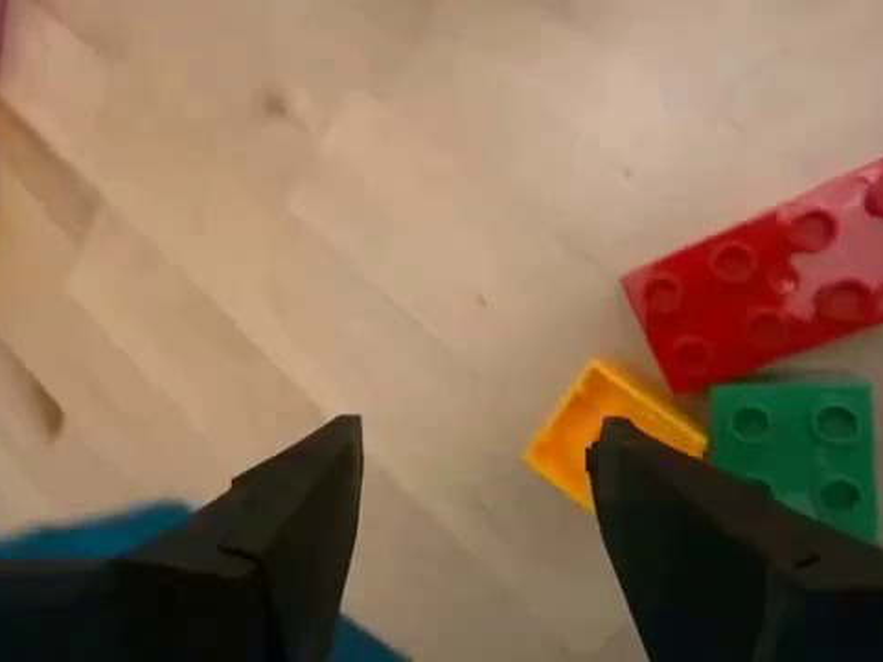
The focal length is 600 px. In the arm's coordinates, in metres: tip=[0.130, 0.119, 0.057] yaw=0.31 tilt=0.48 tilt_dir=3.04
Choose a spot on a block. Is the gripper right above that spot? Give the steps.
Block: pixel (858, 254)
Where the gripper would land: (564, 363)
Offset right in the picture ≈ 0.064 m
Offset up in the picture ≈ 0.033 m
Picture right, in the arm's axes = (cos(yaw), sin(yaw)) = (cos(0.31), sin(0.31)) = (0.952, 0.305)
Picture up, in the arm's axes = (-sin(yaw), cos(yaw)) = (-0.305, 0.952)
Move = offset right × picture right + offset up × picture up = 0.064 × (0.952, 0.305) + 0.033 × (-0.305, 0.952) = (0.051, 0.051) m
Target = tip + move = (0.130, 0.119) + (0.051, 0.051) = (0.181, 0.170) m
Length of the move = √(0.051² + 0.051²) = 0.072 m
Lined up (within 0.02 m)? 0.072 ≥ 0.02, so no
